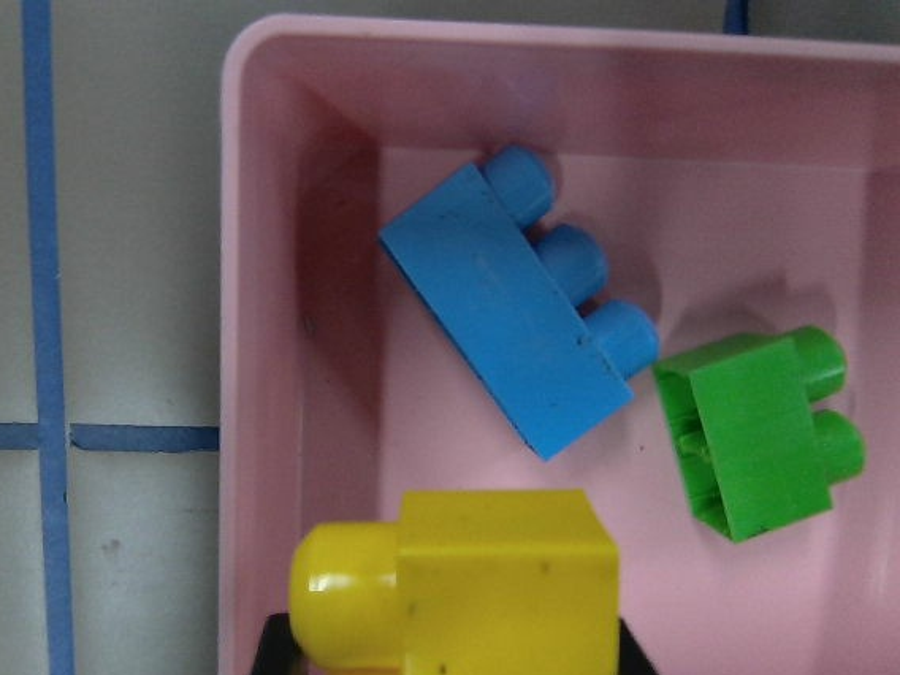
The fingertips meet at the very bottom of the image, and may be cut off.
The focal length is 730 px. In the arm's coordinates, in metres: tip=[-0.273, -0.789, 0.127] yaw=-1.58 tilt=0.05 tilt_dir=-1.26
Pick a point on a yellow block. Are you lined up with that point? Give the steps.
Yellow block: at (496, 618)
Going straight down, the gripper lands at: (454, 646)
Error right in the picture ≈ 0.004 m
Error up in the picture ≈ 0.021 m
Picture right, in the arm's axes = (cos(yaw), sin(yaw)) = (cos(-1.58), sin(-1.58)) = (-0.009, -1.000)
Picture up, in the arm's axes = (-sin(yaw), cos(yaw)) = (1.000, -0.009)
Move = error right × picture right + error up × picture up = 0.004 × (-0.009, -1.000) + 0.021 × (1.000, -0.009) = (0.021, -0.004) m
New position = tip + move = (-0.273, -0.789) + (0.021, -0.004) = (-0.252, -0.793) m
Distance to move = √(0.021² + (-0.004)²) = 0.021 m
Lined up (within 0.02 m)? 0.021 ≥ 0.02, so no
